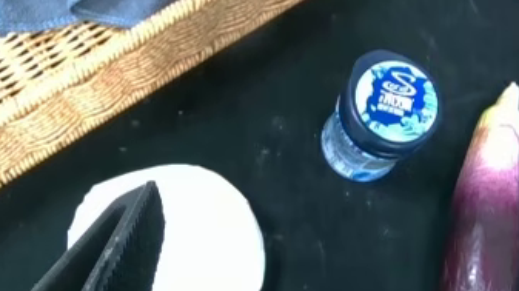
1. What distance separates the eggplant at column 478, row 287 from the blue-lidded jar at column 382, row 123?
105mm
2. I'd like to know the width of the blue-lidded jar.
44mm
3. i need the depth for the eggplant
264mm
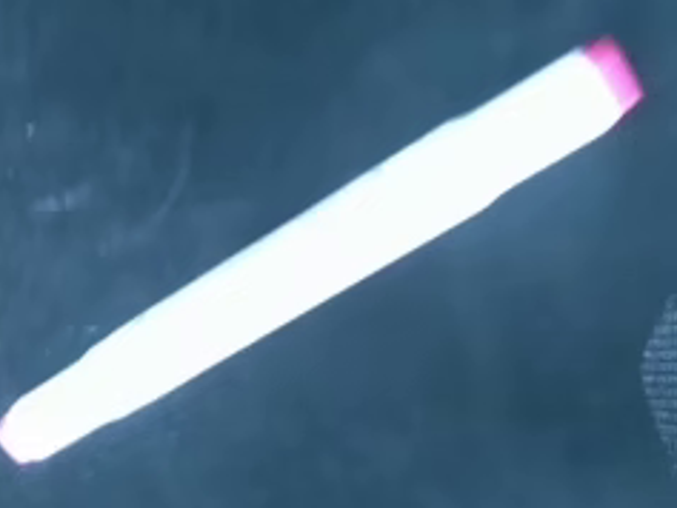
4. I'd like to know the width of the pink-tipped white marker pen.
18mm
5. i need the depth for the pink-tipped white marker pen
173mm
